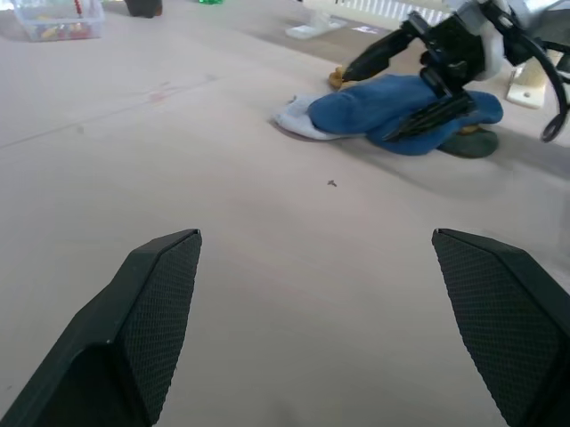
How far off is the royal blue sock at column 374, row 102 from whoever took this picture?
approx. 31.9 cm
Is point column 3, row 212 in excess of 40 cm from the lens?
no
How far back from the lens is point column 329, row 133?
approx. 31.7 cm
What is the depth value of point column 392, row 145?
approx. 31.3 cm
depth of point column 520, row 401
approx. 6.6 cm
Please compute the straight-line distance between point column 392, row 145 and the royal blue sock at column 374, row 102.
approx. 4.3 cm
